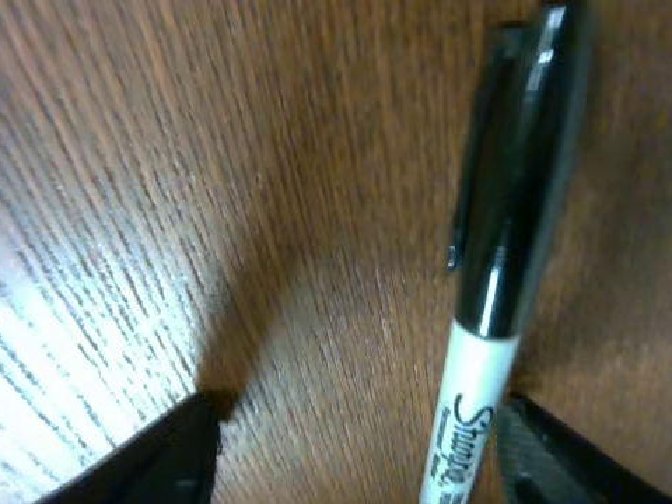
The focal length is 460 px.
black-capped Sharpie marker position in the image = x=510, y=210
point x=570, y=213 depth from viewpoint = 8 cm
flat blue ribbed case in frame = 0
